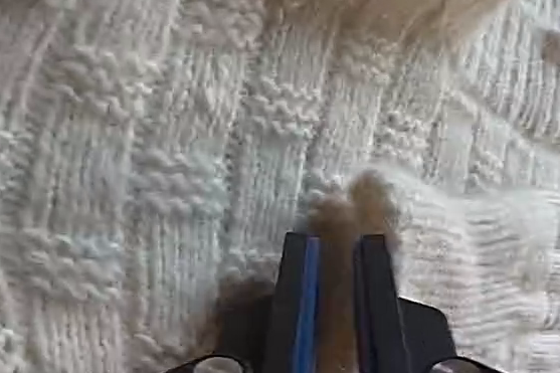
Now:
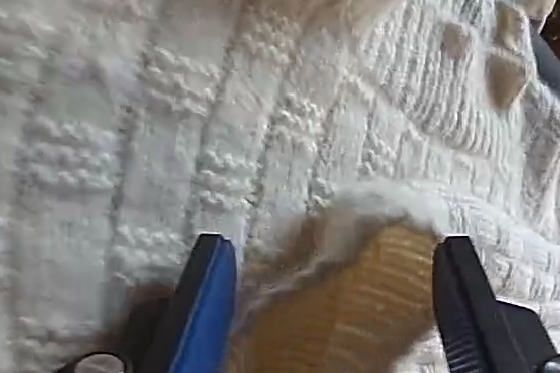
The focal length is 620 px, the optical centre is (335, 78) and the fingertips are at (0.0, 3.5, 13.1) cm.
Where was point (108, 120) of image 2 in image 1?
[217, 147]
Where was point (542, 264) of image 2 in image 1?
out of view
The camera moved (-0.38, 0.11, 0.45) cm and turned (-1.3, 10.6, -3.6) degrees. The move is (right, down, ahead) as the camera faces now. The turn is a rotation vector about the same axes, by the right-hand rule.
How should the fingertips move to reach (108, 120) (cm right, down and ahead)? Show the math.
Same point in image 1: (217, 147)
Lens distortion: too large to triangulate
Estimated depth ≈ 11.6 cm
Right of the camera ≈ -4.5 cm
Down from the camera ≈ 0.8 cm
Offset = (right, down, depth) - fingertips = (-4.5, 0.8, 11.6) - (0.0, 3.5, 13.1) = (-4.5, -2.7, -1.5) cm
Between the fingers? no
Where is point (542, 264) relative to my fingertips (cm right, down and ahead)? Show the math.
Same point in image 1: out of view, so can't triangulate
Estimated depth ≈ 24.8 cm
Right of the camera ≈ 8.9 cm
Down from the camera ≈ 8.0 cm
Offset = (right, down, depth) - fingertips = (8.9, 8.0, 24.8) - (0.0, 3.5, 13.1) = (8.9, 4.5, 11.7) cm
Between the fingers? no
